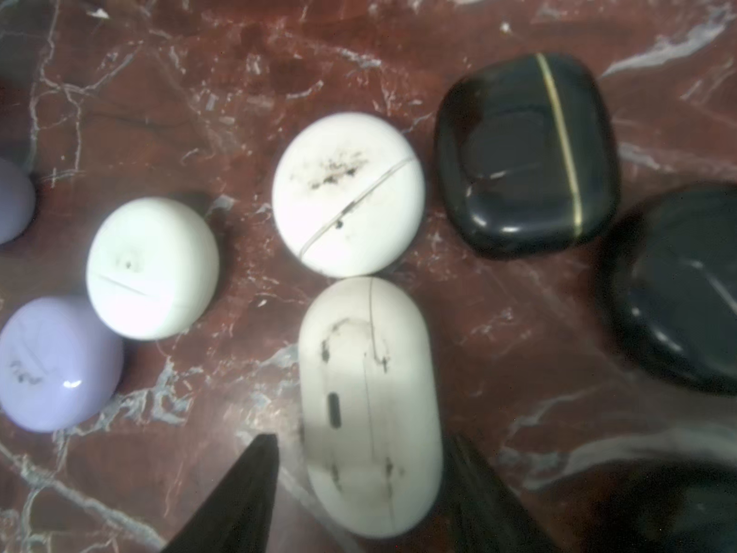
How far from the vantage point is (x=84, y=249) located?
0.450ft

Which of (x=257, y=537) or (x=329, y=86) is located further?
(x=329, y=86)

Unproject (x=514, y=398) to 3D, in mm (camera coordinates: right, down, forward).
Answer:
(45, 35, 98)

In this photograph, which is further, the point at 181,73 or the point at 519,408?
the point at 181,73

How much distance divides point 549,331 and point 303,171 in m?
0.09

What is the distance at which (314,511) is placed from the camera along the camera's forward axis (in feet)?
0.35

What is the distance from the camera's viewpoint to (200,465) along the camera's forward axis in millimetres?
117

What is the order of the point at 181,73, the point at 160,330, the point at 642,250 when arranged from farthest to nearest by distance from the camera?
1. the point at 181,73
2. the point at 160,330
3. the point at 642,250

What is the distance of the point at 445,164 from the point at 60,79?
19.8 centimetres

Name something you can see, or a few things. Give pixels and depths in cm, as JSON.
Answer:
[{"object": "round black case", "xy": [708, 287], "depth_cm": 7.4}, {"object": "oblong white case", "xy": [369, 383], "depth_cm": 8.3}]

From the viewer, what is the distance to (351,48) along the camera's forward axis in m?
0.12

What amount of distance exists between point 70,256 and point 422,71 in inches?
6.73

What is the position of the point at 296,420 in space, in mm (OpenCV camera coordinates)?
(-26, 48, 111)

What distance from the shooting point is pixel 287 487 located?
0.11 metres

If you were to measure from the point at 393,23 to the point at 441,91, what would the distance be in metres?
0.03

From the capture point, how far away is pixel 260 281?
11.9 cm

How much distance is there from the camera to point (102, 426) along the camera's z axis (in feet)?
0.42

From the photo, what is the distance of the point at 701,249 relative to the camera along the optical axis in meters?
0.07
